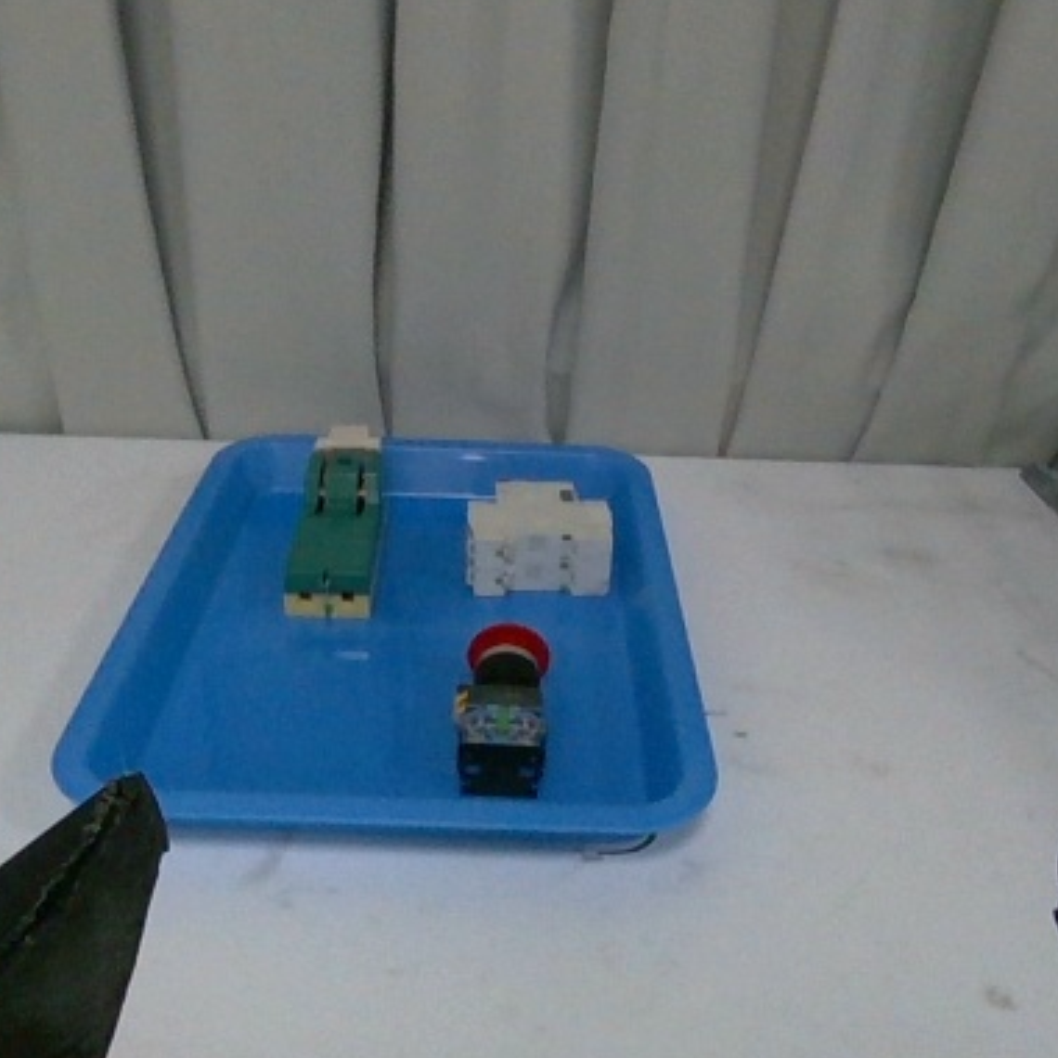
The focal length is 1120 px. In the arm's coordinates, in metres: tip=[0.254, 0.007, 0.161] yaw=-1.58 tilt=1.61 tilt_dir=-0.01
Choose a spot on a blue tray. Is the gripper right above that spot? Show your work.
Blue tray: pixel (279, 722)
Where the gripper would land: below the image
Offset right in the image ≈ -0.096 m
Offset up in the image ≈ 0.332 m
Image right, in the arm's axes = (cos(yaw), sin(yaw)) = (cos(-1.58), sin(-1.58)) = (-0.009, -1.000)
Image up, in the arm's axes = (-sin(yaw), cos(yaw)) = (1.000, -0.009)
Move = offset right * image right + offset up * image up = -0.096 * (-0.009, -1.000) + 0.332 * (1.000, -0.009) = (0.333, 0.093) m
Goal = tip + move = (0.254, 0.007) + (0.333, 0.093) = (0.587, 0.100) m
Length of the move = sqrt(0.333^2 + 0.093^2) = 0.346 m
Lined up (within 0.02 m)? 0.346 >= 0.02, so no
